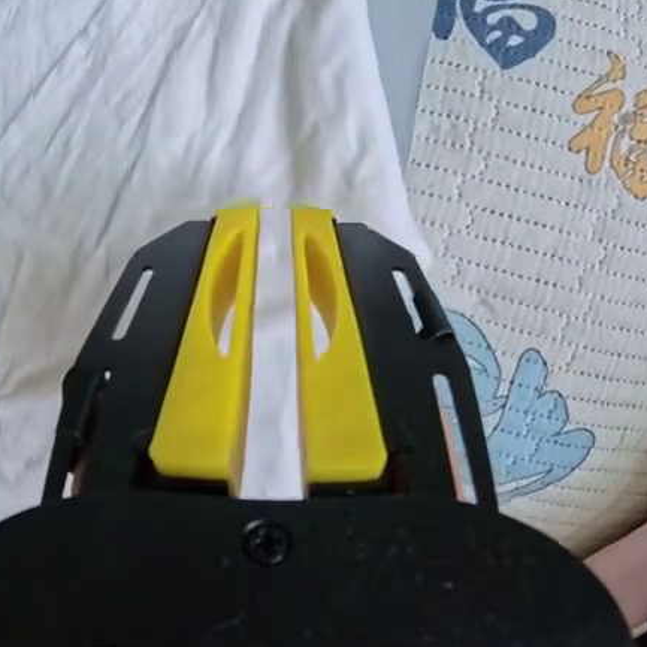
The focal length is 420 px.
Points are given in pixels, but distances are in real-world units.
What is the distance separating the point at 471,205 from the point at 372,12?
0.413ft

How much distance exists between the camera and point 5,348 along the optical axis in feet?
1.002

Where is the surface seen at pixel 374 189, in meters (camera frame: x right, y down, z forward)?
(0.026, -0.066, 0.202)

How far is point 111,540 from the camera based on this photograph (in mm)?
49

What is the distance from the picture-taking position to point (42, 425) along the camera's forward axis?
0.317 metres

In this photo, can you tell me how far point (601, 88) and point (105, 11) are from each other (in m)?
0.336

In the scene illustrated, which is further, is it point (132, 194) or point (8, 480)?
point (8, 480)

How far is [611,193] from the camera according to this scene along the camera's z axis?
0.211 m

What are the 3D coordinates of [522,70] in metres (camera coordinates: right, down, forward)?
(0.120, -0.138, 0.202)

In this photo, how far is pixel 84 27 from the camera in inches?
8.85

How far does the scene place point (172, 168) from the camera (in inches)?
9.16

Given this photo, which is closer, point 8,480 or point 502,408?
point 502,408

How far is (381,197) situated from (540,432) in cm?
18.0

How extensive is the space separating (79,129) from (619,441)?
16.78 inches

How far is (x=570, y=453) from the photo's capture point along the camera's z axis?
0.252m

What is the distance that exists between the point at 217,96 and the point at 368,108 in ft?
0.305

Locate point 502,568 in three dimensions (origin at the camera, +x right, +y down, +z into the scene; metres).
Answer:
(0.025, 0.034, 0.052)

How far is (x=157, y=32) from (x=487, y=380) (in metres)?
0.306

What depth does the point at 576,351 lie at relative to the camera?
239 millimetres

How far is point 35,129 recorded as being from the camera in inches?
9.78
